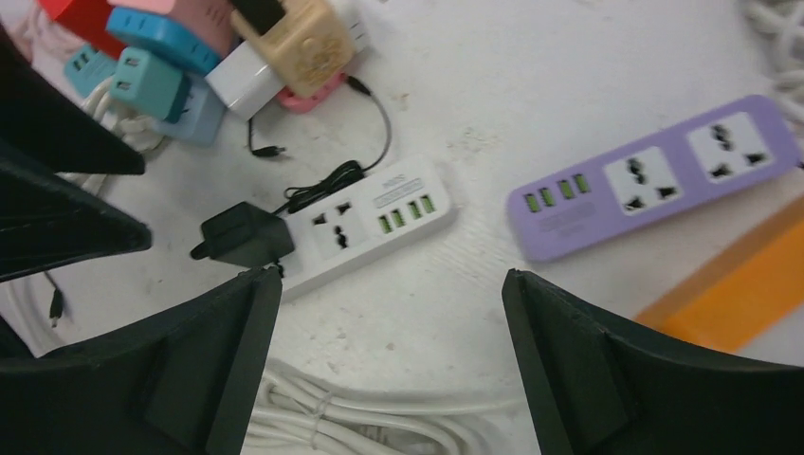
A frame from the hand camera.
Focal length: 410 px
If this photo were rotated 180 degrees, would the white power strip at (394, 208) end up to the right or left of the plug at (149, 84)? Format: JSON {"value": "left"}
Going from the top of the image toward the bottom, which do you get to later: the plug or the white power strip? Format: JSON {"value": "the white power strip"}
If a level laser beam moves downward across the image from its top, which of the plug or the white power strip does it cross first? Format: JSON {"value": "the plug"}
If the plug is going to bump into the white power strip by moving sideways, it has to move which way in the picture, left or right? Format: JSON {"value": "right"}
